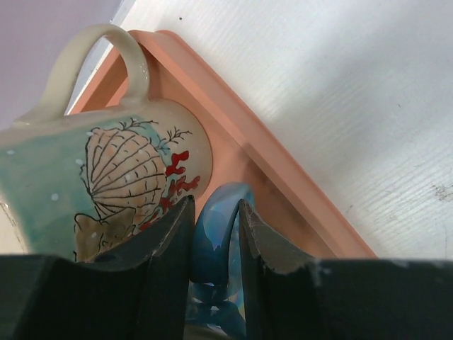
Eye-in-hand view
Sweeping your eyes across from the left edge, would the shell mug at pixel [88, 177] be seen before or after the midpoint?
Options: after | before
before
If this photo were flipped horizontally, which side would the shell mug at pixel [88, 177] be on, left or right?
Options: right | left
right
